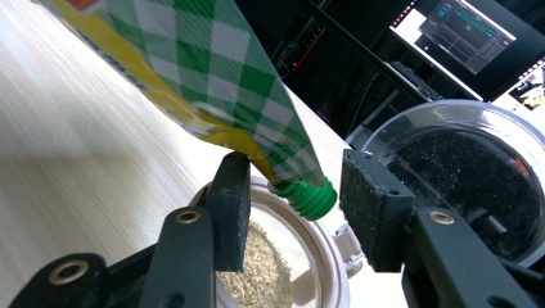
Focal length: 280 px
> Give me the depth of the green spout at 311,196. In cm, please.
approx. 10.8 centimeters
> Which is closer to the camera if you compare the surface at 346,125 and the surface at 129,181?
the surface at 129,181
> Quick one: the surface at 116,209 or the surface at 369,72, which is farther out from the camera?
the surface at 369,72
> Depth reading at the surface at 323,90 (cm)?
approx. 202.1 centimeters
